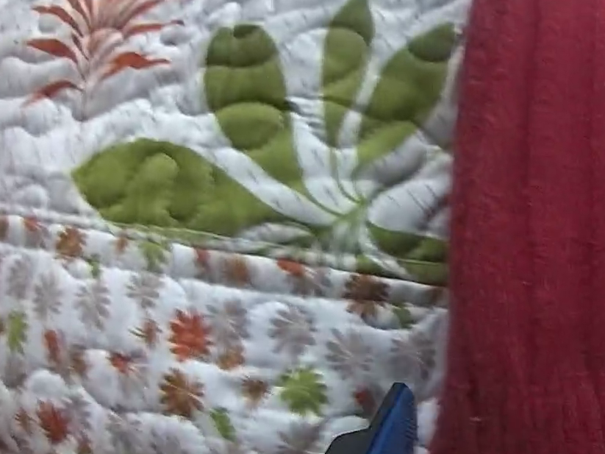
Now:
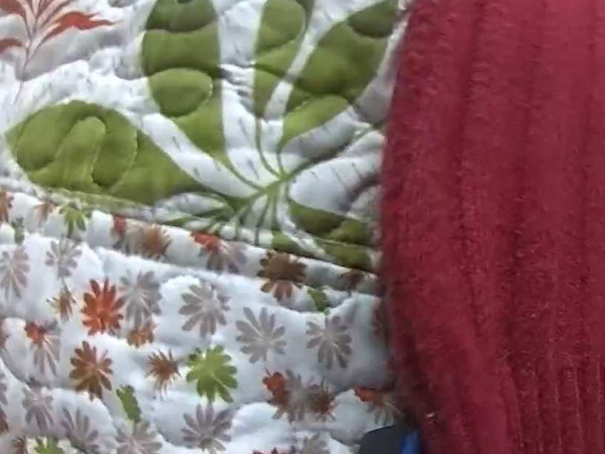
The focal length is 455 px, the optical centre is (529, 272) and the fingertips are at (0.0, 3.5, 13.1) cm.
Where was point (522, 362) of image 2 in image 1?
[601, 364]
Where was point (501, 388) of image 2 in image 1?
[562, 395]
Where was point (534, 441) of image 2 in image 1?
out of view
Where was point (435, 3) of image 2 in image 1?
[489, 27]
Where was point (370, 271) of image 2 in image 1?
[449, 287]
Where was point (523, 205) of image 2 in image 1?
[593, 216]
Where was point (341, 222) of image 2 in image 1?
[421, 241]
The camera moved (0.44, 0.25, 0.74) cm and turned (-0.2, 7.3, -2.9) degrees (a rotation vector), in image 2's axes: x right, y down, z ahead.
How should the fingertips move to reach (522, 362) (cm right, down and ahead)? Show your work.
Same point in image 1: (601, 364)
Lens distortion: too large to triangulate
Depth by eye ≈ 13.1 cm
Right of the camera = (x − centre x) × depth ÷ focal length = (522 − 529) × 13.1 ÷ 455 = -0.2 cm
Down from the camera = (y − centre y) × depth ÷ focal length = (362 − 272) × 13.1 ÷ 455 = 2.6 cm
Offset = (right, down, depth) − fingertips = (-0.2, 2.6, 13.1) − (0.0, 3.5, 13.1) = (-0.2, -0.9, 0.0) cm
Between the fingers? yes
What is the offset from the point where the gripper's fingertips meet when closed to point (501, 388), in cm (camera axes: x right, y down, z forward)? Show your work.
Same point in image 1: (562, 395)
Lens distortion: too large to triangulate
Depth by eye ≈ 12.6 cm
Right of the camera = (x − centre x) × depth ÷ focal length = (501 − 529) × 12.6 ÷ 455 = -0.8 cm
Down from the camera = (y − centre y) × depth ÷ focal length = (388 − 272) × 12.6 ÷ 455 = 3.2 cm
Offset = (right, down, depth) − fingertips = (-0.8, 3.2, 12.6) − (0.0, 3.5, 13.1) = (-0.8, -0.3, -0.5) cm
Between the fingers? yes
